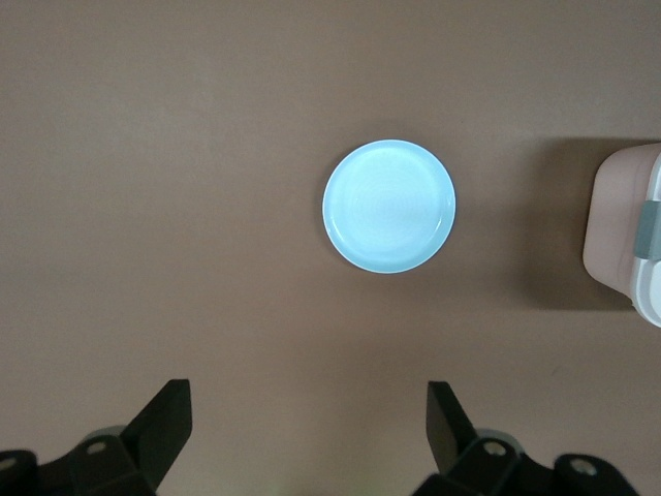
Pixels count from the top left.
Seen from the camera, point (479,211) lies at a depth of 585 mm.
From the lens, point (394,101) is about 549 mm away.
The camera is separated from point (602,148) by 572 mm.
